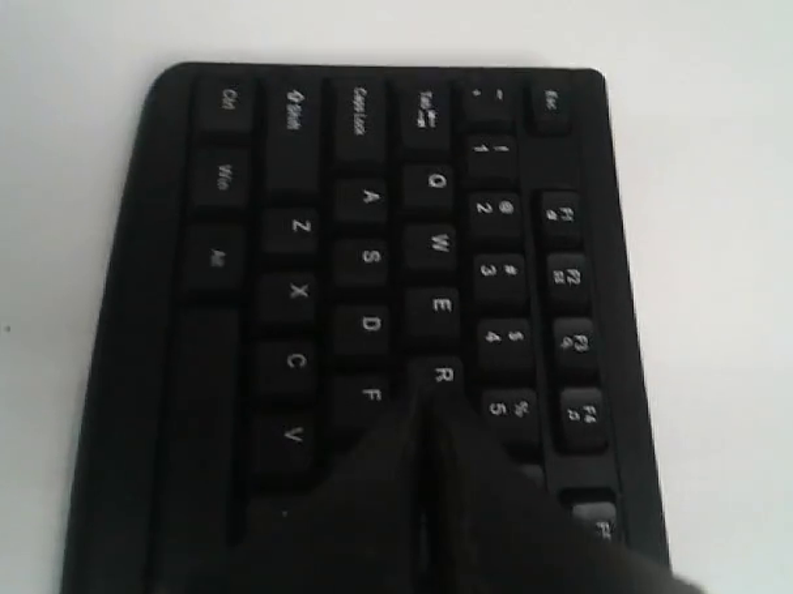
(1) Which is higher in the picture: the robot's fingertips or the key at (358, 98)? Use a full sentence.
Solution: In the picture, the key at (358, 98) appears higher than the robot's fingertips.
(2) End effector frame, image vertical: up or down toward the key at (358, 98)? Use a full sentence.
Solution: Pointing the TCP at the key at (358, 98) means moving it in the image up.
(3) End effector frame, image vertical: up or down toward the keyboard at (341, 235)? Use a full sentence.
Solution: Pointing the TCP at the keyboard means moving it in the image up.
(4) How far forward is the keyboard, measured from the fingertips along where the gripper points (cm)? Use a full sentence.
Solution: The gripper's remaining advance to be level with the keyboard is 7.2 centimetres.
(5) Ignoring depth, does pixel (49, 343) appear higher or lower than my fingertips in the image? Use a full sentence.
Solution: In the image, pixel (49, 343) appears higher than the fingertips.
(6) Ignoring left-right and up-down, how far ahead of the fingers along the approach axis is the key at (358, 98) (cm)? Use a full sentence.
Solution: Counting only the direction the gripper points, the key at (358, 98) is ahead of the jaw tips by 9.6 centimetres.
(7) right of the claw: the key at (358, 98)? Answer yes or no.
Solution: no
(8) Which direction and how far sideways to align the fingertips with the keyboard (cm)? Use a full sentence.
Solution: Laterally, the keyboard lies away from the gripper tips by 2.2 centimetres left.
